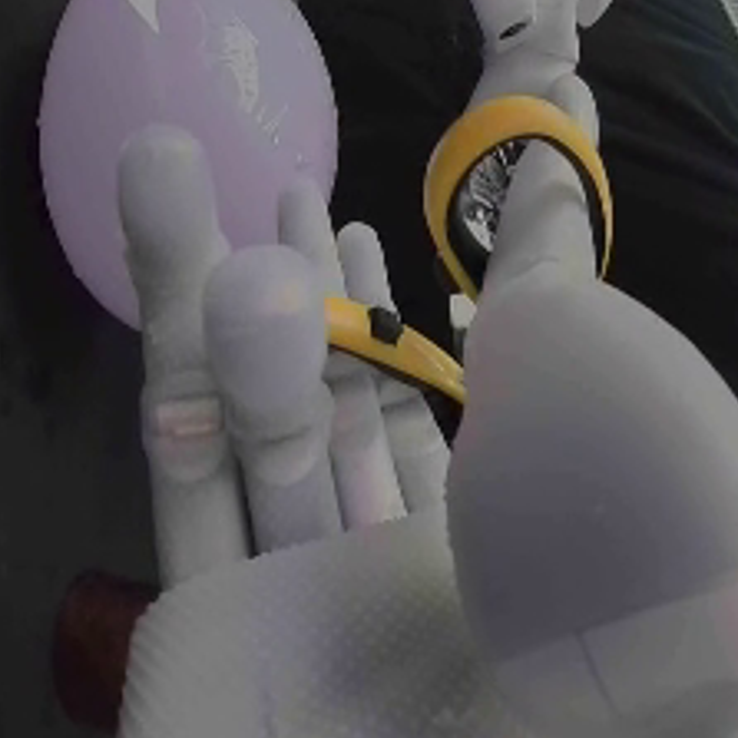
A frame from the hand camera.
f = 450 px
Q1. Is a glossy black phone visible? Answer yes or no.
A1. No

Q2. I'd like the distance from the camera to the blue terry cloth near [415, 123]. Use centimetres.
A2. Can't see any blue terry cloth

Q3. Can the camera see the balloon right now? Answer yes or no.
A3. Yes

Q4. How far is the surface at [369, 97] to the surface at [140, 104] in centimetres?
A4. 91cm

